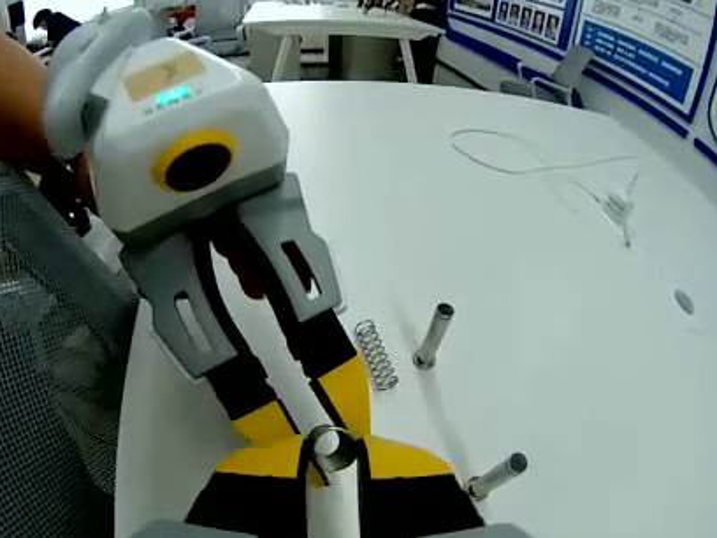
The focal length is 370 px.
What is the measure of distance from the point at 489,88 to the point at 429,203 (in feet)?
11.69

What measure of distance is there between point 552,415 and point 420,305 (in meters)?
0.14

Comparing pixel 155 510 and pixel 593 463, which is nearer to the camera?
pixel 155 510

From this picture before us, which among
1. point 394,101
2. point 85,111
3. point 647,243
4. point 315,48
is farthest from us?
point 315,48

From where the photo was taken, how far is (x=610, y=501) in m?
0.18

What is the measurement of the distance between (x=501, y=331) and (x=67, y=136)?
308mm

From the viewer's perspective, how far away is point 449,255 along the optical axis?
0.35 m

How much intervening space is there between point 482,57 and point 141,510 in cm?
412.0

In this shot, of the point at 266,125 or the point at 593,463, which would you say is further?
the point at 593,463

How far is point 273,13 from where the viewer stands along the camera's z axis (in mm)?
2031

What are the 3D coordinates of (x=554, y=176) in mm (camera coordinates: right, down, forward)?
(310, -143, 514)

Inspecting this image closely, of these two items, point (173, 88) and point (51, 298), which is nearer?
point (173, 88)

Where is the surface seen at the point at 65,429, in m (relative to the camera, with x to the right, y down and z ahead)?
(-0.190, 0.108, 0.170)

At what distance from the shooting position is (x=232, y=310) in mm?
278

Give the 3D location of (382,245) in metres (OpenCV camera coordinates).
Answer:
(0.023, -0.022, 0.351)

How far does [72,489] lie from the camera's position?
152mm

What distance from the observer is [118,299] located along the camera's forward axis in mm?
257

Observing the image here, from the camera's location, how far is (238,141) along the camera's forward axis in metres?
0.11

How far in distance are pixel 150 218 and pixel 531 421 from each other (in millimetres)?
262

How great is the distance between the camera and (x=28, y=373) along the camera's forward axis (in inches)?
6.20

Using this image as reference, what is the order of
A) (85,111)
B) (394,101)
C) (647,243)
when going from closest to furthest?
(85,111) < (647,243) < (394,101)

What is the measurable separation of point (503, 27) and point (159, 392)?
12.533 ft

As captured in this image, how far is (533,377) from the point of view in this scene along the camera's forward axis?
0.26 metres
